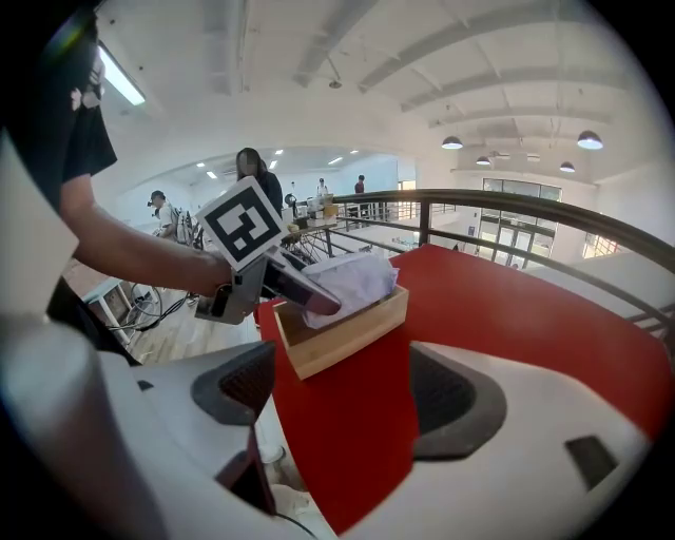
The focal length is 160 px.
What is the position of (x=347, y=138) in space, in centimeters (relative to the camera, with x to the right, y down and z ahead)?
(21.8, -316.1, 337.1)

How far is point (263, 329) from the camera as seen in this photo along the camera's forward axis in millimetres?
345

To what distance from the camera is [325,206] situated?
5.205 feet

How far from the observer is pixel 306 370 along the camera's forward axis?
8.48 inches

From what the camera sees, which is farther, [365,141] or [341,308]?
[365,141]

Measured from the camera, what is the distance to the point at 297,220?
5.403 ft

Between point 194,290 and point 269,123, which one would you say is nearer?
point 194,290

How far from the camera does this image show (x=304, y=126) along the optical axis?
9.208 feet

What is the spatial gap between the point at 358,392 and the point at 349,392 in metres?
0.013

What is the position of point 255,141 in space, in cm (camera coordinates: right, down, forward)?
(-169.4, -250.7, 254.3)

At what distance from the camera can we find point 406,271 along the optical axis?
0.532 m

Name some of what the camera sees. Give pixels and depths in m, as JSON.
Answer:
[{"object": "packet", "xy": [353, 280], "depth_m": 0.219}, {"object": "small wooden container", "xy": [343, 332], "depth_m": 0.227}]

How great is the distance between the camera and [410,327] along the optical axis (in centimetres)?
30.6

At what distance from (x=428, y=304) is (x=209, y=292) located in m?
0.438

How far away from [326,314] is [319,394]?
0.440 ft

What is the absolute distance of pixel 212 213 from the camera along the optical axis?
113mm

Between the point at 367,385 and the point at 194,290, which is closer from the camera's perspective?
the point at 194,290

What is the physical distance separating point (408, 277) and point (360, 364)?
33.7 centimetres
